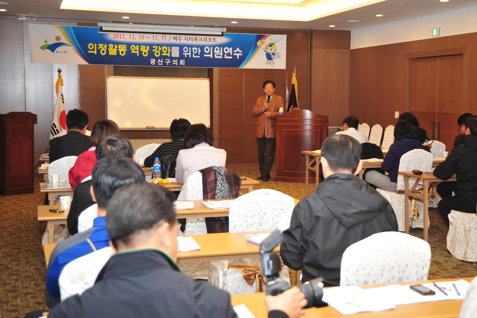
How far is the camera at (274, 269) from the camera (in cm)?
222.0
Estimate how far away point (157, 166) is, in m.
6.03
